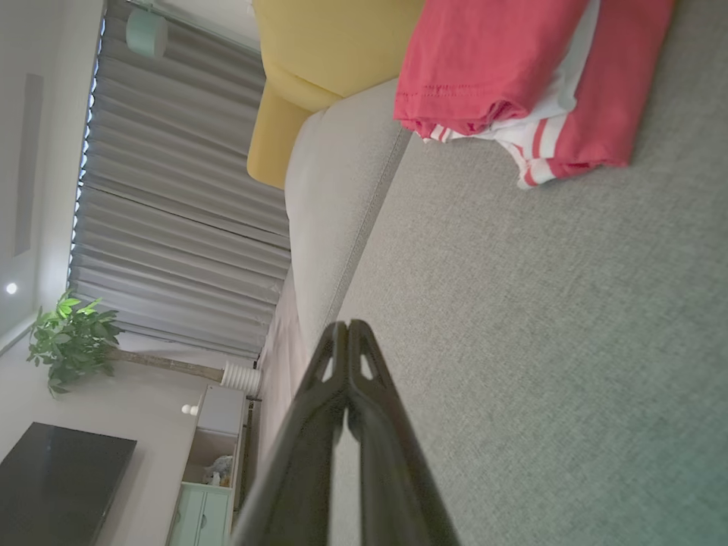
1. What distance separates the spot at pixel (143, 482) from the camera? I need it in feet. Digits only.
8
2. What distance separates the spot at pixel (293, 65) from the camera? I need it in feet. Digits only.
4
3. What distance separates the spot at pixel (231, 259) from the camera? I need it in feet. Digits only.
12
4. What distance separates the spot at pixel (75, 172) from the camera? I need it in feet. Digits only.
10
